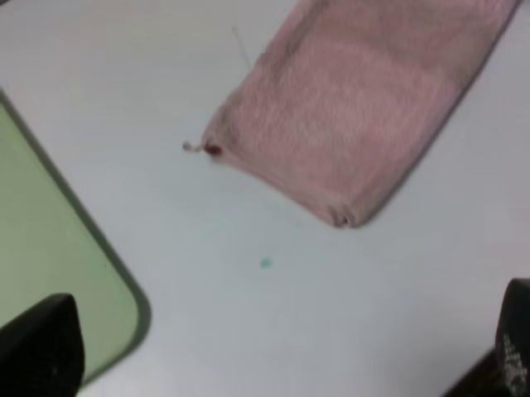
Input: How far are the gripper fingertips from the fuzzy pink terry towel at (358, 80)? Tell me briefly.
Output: The separation between the fingertips and the fuzzy pink terry towel at (358, 80) measures 33.7 cm.
